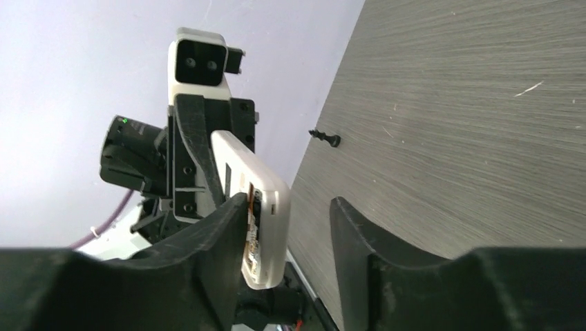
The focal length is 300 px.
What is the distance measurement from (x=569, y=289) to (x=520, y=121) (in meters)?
0.328

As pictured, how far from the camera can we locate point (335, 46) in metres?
0.725

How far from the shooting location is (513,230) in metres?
0.270

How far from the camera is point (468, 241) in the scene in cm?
30.4

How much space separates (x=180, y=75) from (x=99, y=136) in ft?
1.603

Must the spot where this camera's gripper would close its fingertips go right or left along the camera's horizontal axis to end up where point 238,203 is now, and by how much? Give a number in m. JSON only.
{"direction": "left", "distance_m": 0.021}

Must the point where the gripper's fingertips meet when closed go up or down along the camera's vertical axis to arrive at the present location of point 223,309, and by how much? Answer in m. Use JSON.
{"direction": "down", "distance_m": 0.030}

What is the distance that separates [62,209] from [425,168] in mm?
731

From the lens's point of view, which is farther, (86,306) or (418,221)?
(418,221)

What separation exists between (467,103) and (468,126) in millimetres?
29

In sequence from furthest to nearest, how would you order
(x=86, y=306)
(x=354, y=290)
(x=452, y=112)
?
(x=452, y=112) → (x=354, y=290) → (x=86, y=306)

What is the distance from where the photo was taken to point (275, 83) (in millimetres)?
709

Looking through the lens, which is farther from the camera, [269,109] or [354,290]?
[269,109]

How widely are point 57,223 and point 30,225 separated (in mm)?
47

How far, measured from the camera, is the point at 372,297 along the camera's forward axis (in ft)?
0.231

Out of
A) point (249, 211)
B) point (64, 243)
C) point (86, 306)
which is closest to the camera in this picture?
point (86, 306)

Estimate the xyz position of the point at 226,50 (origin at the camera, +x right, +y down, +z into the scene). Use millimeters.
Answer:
(-60, -101, 260)

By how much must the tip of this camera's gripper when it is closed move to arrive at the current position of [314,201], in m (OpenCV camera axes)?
(0.042, 0.053, 0.456)

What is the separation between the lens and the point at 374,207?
1.458 ft

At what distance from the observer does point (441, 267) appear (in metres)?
0.043

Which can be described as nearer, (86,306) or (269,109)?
(86,306)

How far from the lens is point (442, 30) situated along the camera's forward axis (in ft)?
1.371

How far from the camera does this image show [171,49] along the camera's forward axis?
0.256m

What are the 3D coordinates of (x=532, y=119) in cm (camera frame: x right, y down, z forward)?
(22.6, -4.5, 28.1)

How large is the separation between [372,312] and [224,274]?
50mm

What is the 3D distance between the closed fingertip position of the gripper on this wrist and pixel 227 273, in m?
0.055

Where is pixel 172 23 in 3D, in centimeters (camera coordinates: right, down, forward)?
(-25.3, -29.5, 61.2)
